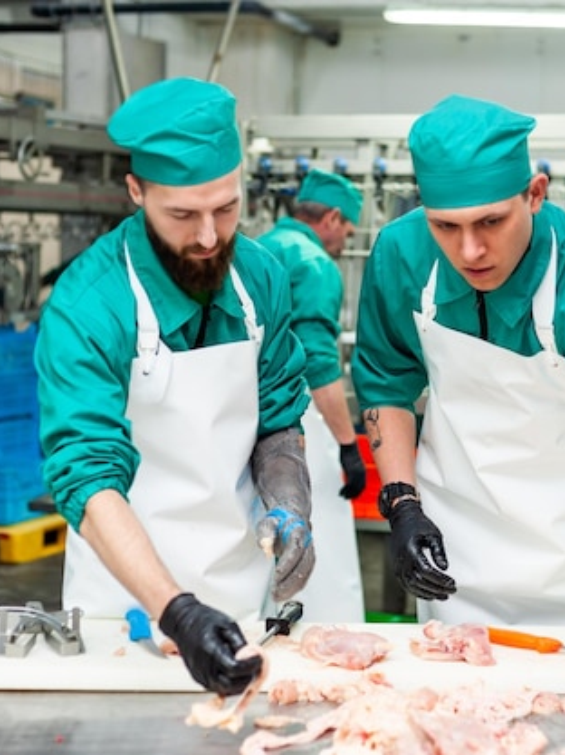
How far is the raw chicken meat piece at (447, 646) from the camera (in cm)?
241.2
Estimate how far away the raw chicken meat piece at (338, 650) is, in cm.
237.1
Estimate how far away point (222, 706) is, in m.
2.080
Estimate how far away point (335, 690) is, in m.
2.207
